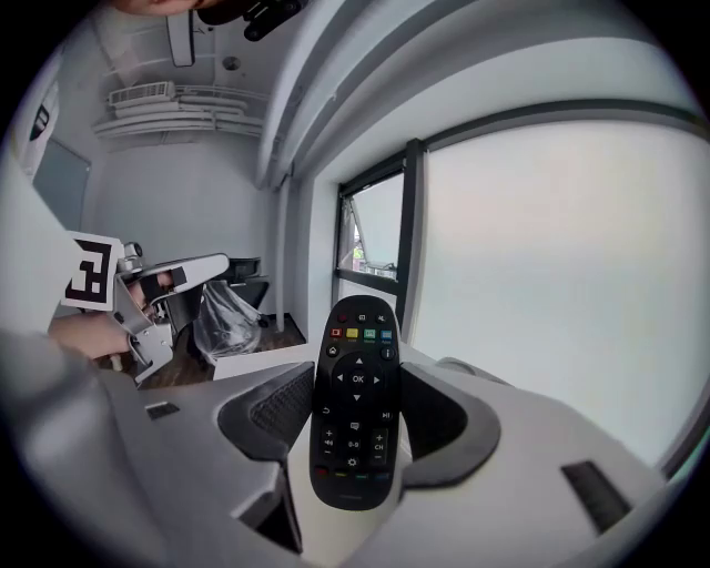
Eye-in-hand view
**Question:** Which is nearer to us in this shot, the black remote control at pixel (355, 401) or the spot at pixel (412, 271)?
**Answer:** black remote control at pixel (355, 401)

**Question:** More than 300 centimeters between the camera and the spot at pixel (300, 193)? Write 1 for yes and 0 for no.
**Answer:** 0

**Question:** I want to know how far the spot at pixel (384, 220) is from the camera. [cm] Leave out the unit.
**Answer:** 130.9

**Question:** Tell me the distance from the viewpoint to the spot at pixel (482, 190). [cm] Leave out the unit.
**Answer:** 59.6

**Question:** Which lies at the greater depth: the spot at pixel (463, 162) or the spot at pixel (230, 196)?
**Answer:** spot at pixel (230, 196)

